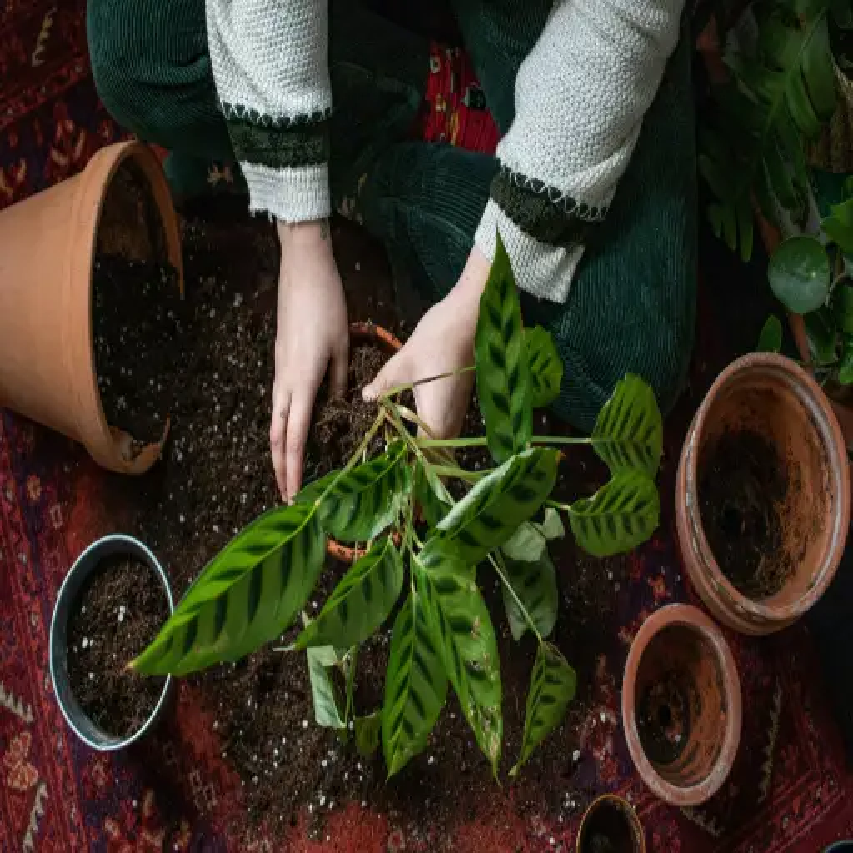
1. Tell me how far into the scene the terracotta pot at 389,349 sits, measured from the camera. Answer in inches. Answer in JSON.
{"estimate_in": 35.1}
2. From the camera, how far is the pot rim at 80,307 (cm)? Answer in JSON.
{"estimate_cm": 85.2}
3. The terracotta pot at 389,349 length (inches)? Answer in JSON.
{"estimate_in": 5.9}
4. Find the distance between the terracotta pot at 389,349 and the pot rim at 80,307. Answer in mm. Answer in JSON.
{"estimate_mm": 189}
